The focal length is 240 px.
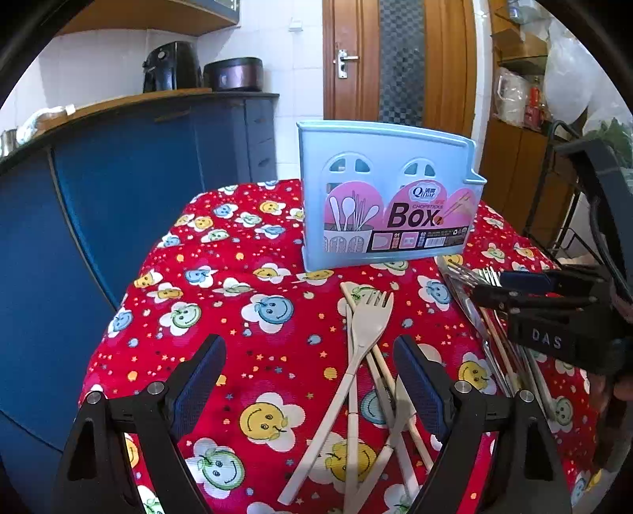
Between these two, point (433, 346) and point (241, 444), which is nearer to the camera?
point (241, 444)

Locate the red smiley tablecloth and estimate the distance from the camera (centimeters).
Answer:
(253, 316), 17.9 centimeters

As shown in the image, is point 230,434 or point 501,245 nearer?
point 230,434

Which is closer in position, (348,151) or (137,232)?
(348,151)

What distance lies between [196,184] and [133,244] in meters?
0.30

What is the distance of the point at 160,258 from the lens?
26.5 centimetres

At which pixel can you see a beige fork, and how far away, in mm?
[365, 328], 161 mm

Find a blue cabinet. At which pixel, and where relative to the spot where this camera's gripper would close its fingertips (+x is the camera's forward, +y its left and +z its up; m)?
(118, 178), offset (0.244, 0.415, 0.235)

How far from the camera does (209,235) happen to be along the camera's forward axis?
30.8cm

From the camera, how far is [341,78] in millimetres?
994

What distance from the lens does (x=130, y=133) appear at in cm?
36.6

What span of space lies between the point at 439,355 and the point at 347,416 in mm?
78

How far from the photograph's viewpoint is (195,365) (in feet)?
0.27

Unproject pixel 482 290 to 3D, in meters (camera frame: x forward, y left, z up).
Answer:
(0.161, -0.136, -0.015)

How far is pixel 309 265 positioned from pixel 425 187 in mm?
131

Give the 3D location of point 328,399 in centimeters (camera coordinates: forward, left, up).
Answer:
(13.8, -1.0, -8.0)

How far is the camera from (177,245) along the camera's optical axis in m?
0.28

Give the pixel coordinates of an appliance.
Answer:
[170, 67]

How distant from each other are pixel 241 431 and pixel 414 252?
217 millimetres

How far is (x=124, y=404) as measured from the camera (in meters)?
0.06

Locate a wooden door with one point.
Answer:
[400, 59]

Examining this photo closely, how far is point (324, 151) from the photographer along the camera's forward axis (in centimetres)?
16.7
